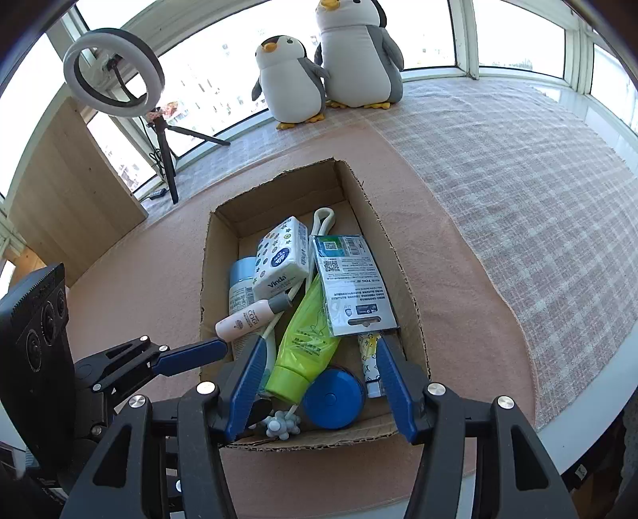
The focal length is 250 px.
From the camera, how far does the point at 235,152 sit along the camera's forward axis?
0.475 m

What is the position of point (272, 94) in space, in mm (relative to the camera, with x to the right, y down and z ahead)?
(-95, -367, 390)

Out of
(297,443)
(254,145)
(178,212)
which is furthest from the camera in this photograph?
(254,145)

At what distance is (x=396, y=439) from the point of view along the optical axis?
6.60 inches

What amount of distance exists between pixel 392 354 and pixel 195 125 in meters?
0.667

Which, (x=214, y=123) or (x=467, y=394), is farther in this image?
(x=214, y=123)

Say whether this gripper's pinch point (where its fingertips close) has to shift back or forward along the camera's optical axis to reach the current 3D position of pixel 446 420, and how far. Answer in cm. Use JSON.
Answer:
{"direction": "back", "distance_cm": 7.2}

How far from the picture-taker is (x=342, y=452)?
0.175 meters

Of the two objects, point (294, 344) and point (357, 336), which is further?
point (357, 336)

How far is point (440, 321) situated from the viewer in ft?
0.666

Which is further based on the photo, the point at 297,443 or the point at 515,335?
the point at 515,335

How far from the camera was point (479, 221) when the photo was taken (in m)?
0.238

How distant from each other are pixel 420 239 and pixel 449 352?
121 millimetres

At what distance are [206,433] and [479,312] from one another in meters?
0.228

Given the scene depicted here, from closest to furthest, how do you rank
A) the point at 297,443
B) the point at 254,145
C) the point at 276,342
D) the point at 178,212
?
the point at 297,443
the point at 276,342
the point at 178,212
the point at 254,145

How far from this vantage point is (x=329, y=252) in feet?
0.758

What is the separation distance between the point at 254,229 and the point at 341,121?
29.5 cm

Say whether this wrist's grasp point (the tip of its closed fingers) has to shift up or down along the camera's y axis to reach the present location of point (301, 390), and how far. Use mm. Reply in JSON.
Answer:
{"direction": "down", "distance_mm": 43}

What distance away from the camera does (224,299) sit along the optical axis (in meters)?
0.246

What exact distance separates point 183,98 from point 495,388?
29.69 inches

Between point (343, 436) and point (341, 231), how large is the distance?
0.678ft

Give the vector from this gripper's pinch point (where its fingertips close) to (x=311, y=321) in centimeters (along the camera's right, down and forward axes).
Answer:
(-0.8, -0.1, 6.6)

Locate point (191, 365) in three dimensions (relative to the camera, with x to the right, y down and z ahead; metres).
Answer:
(-0.092, 0.063, 0.151)

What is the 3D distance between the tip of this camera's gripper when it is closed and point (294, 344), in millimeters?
54

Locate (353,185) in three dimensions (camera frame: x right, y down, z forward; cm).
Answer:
(3.3, -9.4, 23.8)

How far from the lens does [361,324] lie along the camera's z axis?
0.192m

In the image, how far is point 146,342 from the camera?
0.152 meters
